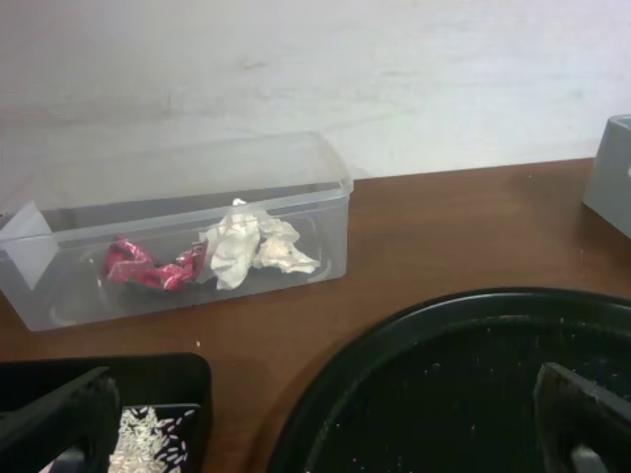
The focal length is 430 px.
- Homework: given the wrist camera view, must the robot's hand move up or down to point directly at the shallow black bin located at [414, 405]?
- Should be down.
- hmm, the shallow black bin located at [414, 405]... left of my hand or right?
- Right for the shallow black bin located at [414, 405].
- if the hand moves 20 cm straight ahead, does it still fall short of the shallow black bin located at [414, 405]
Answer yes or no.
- no
